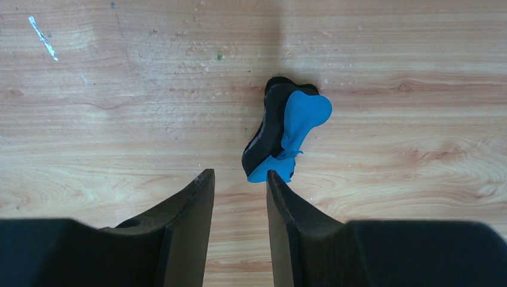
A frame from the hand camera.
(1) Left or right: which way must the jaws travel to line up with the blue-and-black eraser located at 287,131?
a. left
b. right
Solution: b
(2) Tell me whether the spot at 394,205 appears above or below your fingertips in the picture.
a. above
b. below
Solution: b
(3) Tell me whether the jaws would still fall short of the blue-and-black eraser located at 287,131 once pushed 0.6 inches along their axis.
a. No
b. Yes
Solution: b
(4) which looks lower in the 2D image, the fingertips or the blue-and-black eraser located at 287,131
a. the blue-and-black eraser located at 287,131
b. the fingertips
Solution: b
